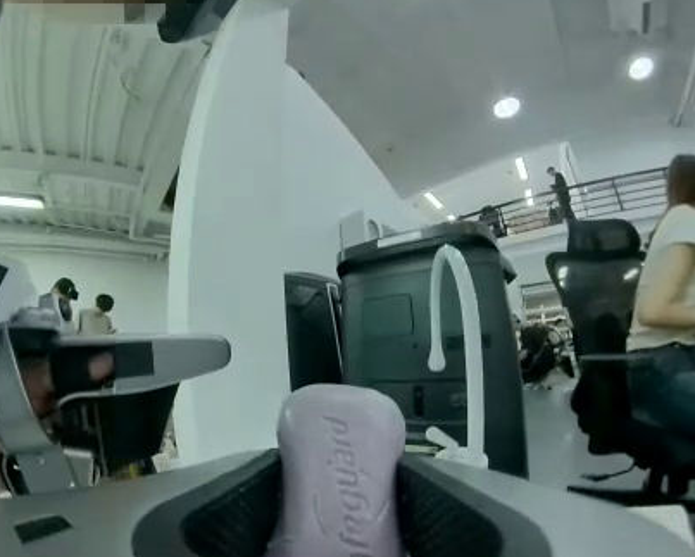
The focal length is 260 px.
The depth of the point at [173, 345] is 13.4 cm.
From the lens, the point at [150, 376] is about 11.8 cm away.
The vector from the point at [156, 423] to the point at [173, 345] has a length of 5.3 cm.
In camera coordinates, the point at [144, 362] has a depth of 11.8 cm.
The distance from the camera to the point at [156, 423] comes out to 12.4 cm.
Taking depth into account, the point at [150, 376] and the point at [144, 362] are 0.9 cm apart.
